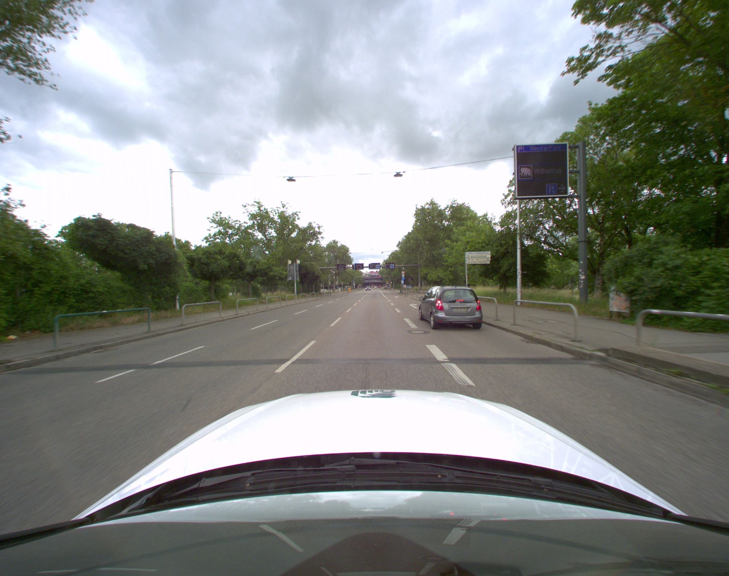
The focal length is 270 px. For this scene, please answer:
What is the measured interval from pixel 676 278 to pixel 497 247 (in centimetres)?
1177

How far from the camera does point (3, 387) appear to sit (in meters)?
4.85

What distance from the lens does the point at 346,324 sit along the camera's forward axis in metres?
10.9

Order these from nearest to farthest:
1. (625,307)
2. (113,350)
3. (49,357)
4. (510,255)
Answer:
(49,357) → (113,350) → (625,307) → (510,255)

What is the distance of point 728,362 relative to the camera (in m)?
4.57

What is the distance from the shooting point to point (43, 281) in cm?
1051

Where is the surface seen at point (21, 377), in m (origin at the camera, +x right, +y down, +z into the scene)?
(-7.01, 1.80, 5.49)

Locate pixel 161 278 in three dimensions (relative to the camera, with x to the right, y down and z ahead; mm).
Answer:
(-11645, -453, 15294)

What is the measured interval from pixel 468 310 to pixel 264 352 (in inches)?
246

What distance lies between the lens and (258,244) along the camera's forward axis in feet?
140

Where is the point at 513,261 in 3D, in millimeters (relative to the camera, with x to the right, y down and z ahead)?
(9995, -1695, 18910)

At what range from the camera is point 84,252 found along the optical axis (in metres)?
13.6

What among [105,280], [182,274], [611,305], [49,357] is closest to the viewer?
[49,357]

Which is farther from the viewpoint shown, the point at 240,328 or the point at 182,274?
the point at 182,274

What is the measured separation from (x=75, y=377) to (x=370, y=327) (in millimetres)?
7598

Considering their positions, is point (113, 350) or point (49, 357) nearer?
point (49, 357)

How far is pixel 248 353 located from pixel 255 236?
4421 centimetres

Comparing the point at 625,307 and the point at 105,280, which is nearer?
the point at 625,307

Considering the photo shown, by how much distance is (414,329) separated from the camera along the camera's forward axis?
9656mm

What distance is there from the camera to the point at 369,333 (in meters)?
8.90

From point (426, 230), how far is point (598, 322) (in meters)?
39.3

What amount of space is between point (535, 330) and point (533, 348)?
194cm

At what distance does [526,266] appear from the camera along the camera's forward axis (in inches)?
765
